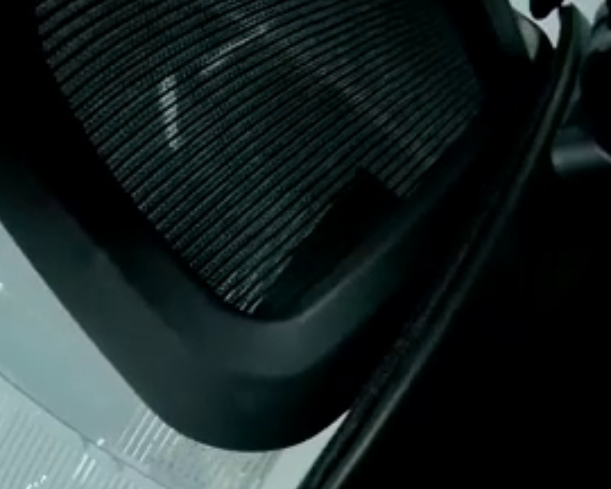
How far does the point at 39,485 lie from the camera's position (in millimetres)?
589

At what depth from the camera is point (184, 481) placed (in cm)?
68.8

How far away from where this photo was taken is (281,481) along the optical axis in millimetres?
698

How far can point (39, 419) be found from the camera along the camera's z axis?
2.149ft

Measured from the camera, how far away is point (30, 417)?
25.64 inches

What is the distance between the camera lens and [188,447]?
727mm

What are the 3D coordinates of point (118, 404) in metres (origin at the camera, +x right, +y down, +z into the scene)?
(-0.469, 0.360, 0.724)

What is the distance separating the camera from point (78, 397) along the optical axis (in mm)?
704

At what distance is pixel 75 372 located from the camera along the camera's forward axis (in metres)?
0.73

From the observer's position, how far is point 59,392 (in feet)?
2.28
